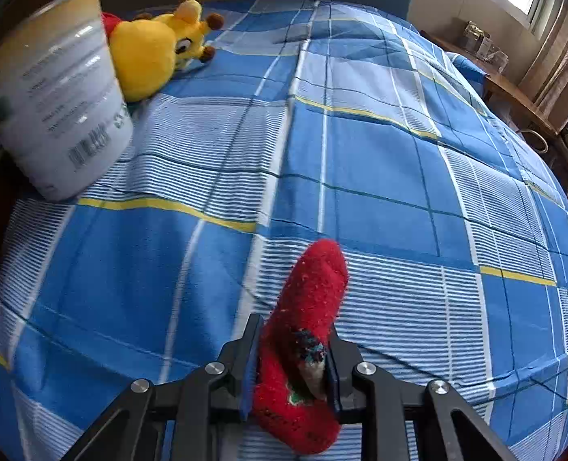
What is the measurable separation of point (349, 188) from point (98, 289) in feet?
0.622

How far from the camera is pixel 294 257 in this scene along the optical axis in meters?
0.147

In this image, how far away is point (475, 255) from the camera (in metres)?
0.160

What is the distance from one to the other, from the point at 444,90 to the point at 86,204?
0.476 m

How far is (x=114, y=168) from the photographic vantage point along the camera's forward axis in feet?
0.582

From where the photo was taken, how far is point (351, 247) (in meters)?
0.154

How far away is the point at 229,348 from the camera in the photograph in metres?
0.087

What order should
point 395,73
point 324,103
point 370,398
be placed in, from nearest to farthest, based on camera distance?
point 370,398 → point 324,103 → point 395,73

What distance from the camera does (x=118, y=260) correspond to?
0.443ft

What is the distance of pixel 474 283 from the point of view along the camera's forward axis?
0.147 meters

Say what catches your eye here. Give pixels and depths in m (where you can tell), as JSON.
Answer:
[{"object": "red fuzzy sock", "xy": [307, 328], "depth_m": 0.086}, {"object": "yellow giraffe plush", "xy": [152, 49]}, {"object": "blue checked bedspread", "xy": [376, 166], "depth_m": 0.196}]

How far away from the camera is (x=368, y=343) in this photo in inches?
4.82

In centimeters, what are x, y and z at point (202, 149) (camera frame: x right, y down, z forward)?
(-6.6, -6.7, 18.9)

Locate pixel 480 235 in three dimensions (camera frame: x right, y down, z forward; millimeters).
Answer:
(174, -1, 171)

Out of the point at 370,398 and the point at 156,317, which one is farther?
the point at 156,317

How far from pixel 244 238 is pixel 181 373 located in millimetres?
86

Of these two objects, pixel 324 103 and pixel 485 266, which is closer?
pixel 485 266

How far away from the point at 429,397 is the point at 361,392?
2.3cm
